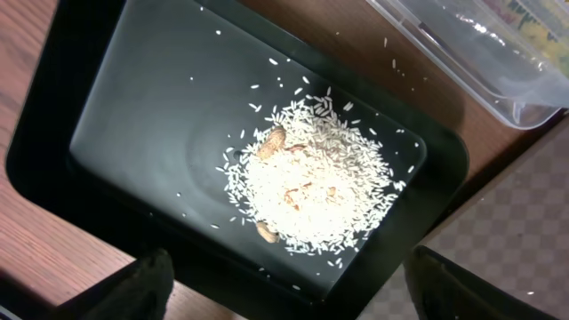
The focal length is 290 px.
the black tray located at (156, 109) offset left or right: Left: 100 mm.
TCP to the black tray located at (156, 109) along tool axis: 146 mm.
